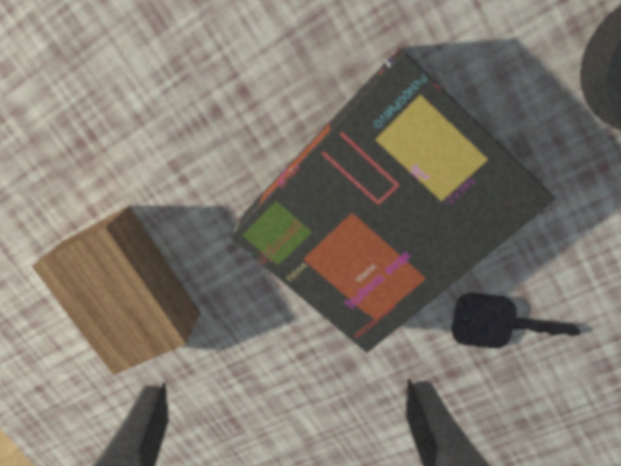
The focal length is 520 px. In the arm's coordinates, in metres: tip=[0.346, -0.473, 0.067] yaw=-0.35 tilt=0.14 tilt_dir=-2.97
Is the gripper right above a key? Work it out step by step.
Key: pixel (497, 321)
Going straight down, the gripper lands at: (306, 266)
Offset right in the image ≈ 0.086 m
Offset up in the image ≈ -0.035 m
Image right, in the arm's axes = (cos(yaw), sin(yaw)) = (cos(-0.35), sin(-0.35)) = (0.939, -0.343)
Image up, in the arm's axes = (-sin(yaw), cos(yaw)) = (0.343, 0.939)
Move = offset right × image right + offset up × image up = 0.086 × (0.939, -0.343) + (-0.035) × (0.343, 0.939) = (0.069, -0.062) m
Goal = tip + move = (0.346, -0.473) + (0.069, -0.062) = (0.415, -0.535) m
Distance to move = √(0.069² + (-0.062)²) = 0.093 m
Lined up (within 0.02 m)? 0.093 ≥ 0.02, so no
